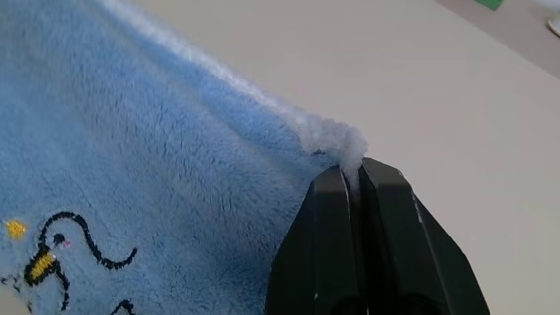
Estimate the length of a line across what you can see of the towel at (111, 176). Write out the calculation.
Physical size ≈ 9.0 cm
Endpoints: (25, 313), (194, 47)
Size in pixels = √((194 - 25)² + (313 - 47)²) = 315 px
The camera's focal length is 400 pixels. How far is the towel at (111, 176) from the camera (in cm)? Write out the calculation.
Distance = focal length · physical size / size in pixels = 400 · 9.0 / 315 = 11.4 cm
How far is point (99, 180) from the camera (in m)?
0.116
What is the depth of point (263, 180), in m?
0.101
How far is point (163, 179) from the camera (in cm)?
10.9
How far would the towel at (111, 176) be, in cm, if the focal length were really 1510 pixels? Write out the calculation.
Distance = focal length · physical size / size in pixels = 1510 · 9.0 / 315 = 43.1 cm
